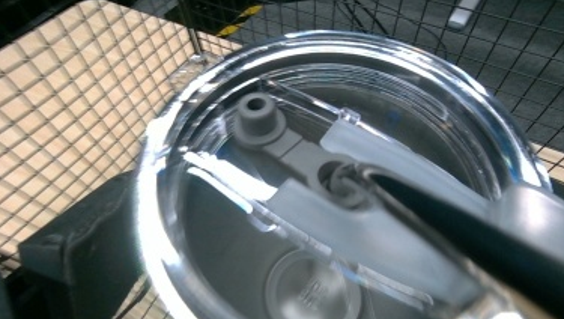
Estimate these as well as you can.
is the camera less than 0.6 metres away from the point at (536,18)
No.

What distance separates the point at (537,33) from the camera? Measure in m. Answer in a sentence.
From the viewpoint of this photo, the point at (537,33) is 1.30 metres away.

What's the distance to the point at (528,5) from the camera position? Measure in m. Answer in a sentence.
The point at (528,5) is at a depth of 1.42 metres.

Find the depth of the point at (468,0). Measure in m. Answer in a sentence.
The distance between the lens and the point at (468,0) is 1.42 metres.

